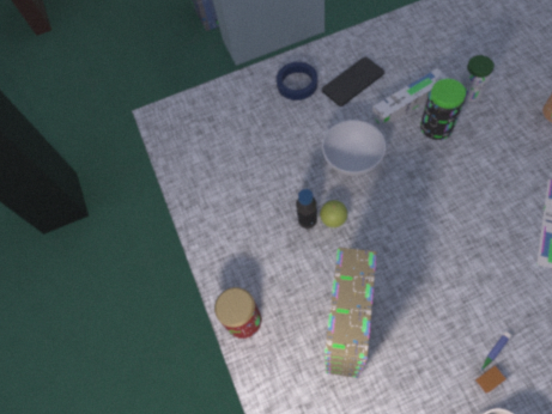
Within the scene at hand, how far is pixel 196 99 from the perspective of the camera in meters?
1.215

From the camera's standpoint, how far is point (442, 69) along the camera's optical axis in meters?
1.182

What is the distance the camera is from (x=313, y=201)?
94.0 cm

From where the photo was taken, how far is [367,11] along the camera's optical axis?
2.430 m

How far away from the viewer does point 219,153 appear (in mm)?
1131

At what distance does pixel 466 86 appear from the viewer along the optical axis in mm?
1092

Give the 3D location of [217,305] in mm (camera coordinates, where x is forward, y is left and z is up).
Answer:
(843, 106, -179)

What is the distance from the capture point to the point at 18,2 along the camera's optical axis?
2.404 m

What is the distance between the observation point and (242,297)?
0.845 metres

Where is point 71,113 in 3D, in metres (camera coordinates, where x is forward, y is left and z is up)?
(2.307, 0.974, 0.445)

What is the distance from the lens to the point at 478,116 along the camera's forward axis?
43.59 inches

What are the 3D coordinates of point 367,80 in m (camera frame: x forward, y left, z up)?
(1.179, -0.228, 0.314)
